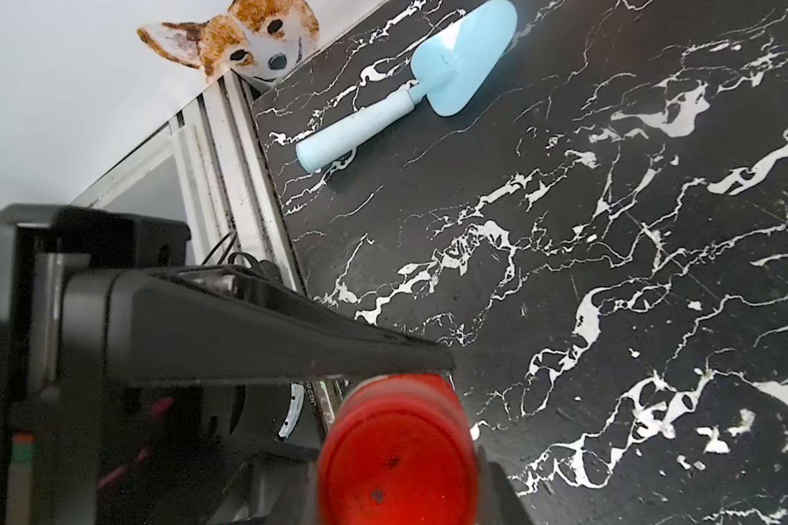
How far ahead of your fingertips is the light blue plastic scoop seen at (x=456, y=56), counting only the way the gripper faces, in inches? 12
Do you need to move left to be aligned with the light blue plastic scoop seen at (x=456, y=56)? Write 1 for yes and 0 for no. 0
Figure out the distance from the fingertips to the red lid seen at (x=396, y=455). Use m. 0.01
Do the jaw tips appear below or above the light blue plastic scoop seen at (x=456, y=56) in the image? below
